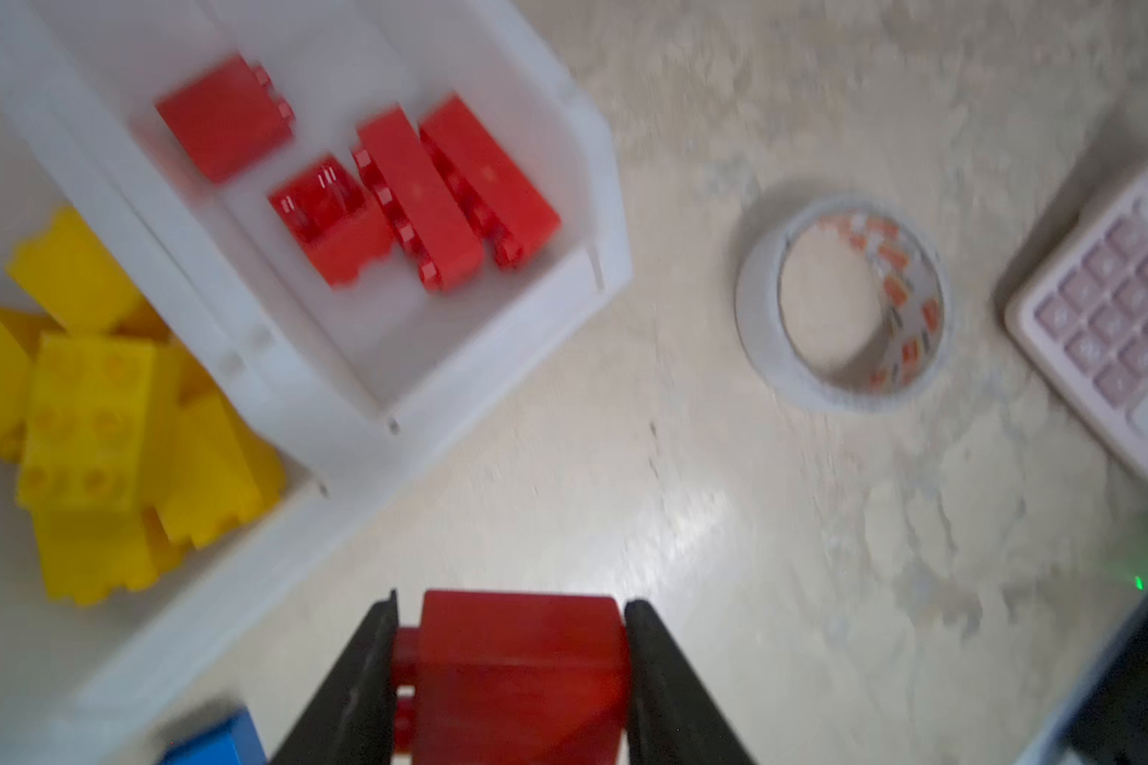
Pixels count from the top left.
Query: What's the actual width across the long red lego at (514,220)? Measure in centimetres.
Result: 2.6 cm
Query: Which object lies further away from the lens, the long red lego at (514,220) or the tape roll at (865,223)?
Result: the tape roll
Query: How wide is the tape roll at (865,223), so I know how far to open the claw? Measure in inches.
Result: 3.7 in
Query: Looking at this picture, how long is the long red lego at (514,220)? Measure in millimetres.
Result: 63 mm
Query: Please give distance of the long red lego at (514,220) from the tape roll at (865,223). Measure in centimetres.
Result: 17.0 cm
